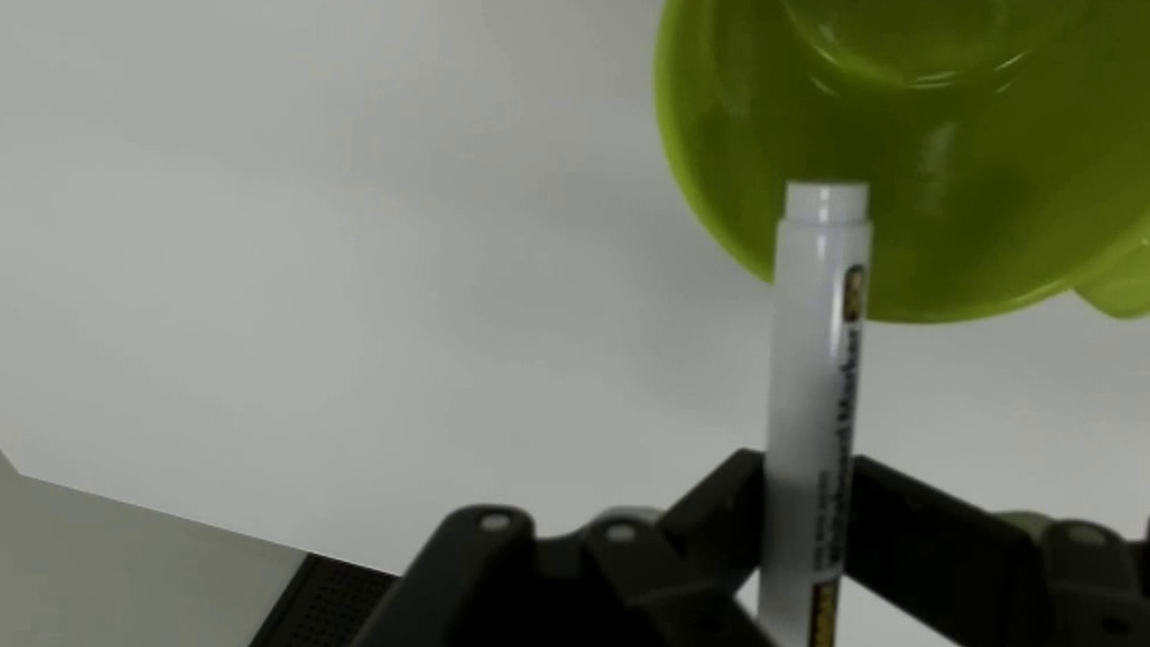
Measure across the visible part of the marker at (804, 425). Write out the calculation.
Actual span ≈ 1.4 cm
Opposite edges: (767, 423), (853, 428)
Span in pixels = √((853 - 767)² + (428 - 423)²) = 86 px
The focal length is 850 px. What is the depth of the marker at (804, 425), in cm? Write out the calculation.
Distance from the camera = focal length · actual span / span in pixels = 850 · 1.4 / 86 = 13.8 cm
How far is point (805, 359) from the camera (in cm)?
13.7
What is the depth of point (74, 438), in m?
0.488
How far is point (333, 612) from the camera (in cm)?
82.3
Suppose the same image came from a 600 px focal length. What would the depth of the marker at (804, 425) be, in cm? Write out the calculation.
Distance from the camera = focal length · actual span / span in pixels = 600 · 1.4 / 86 = 9.8 cm
